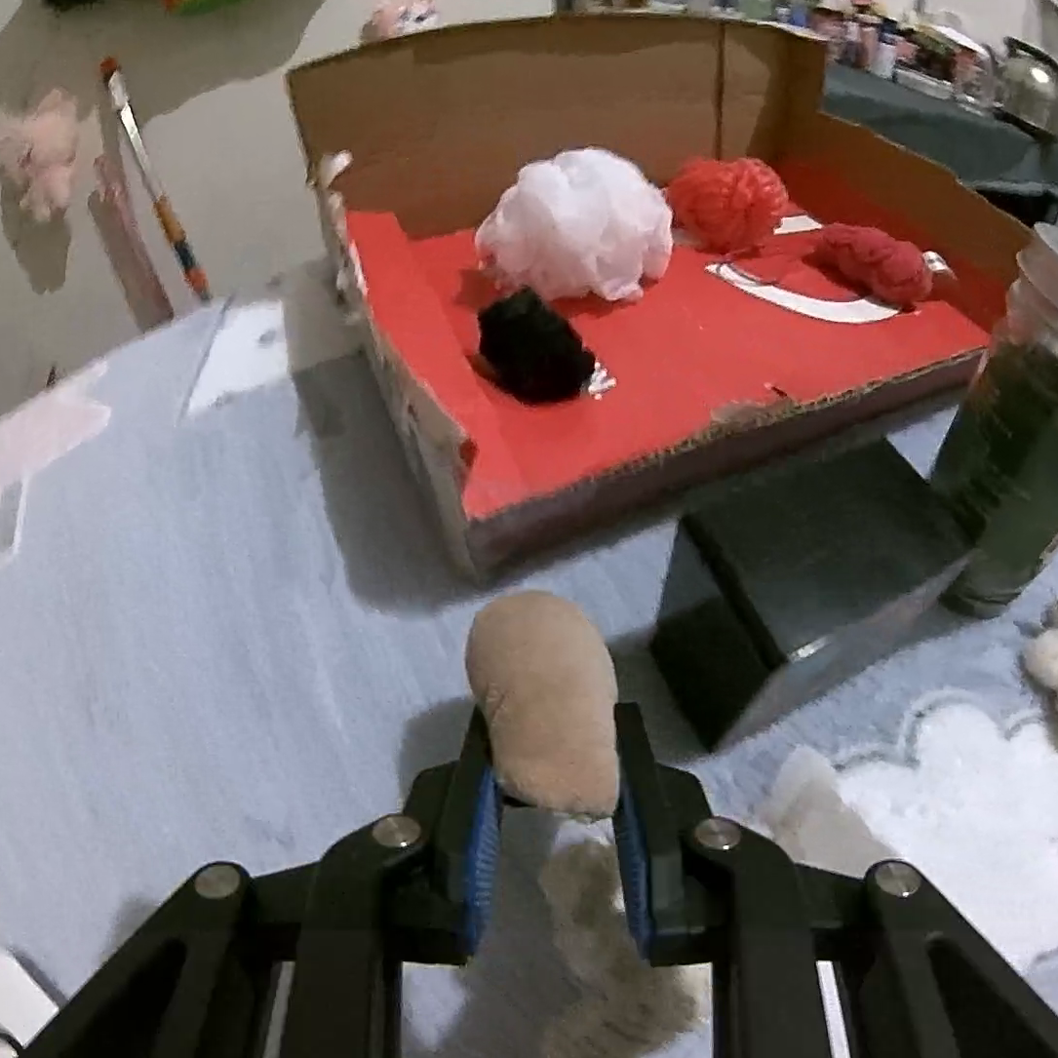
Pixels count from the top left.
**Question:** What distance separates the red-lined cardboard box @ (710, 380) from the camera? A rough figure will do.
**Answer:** 24cm.

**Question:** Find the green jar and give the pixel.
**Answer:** (1038, 459)

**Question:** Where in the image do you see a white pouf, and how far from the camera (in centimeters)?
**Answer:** (575, 218), 23cm

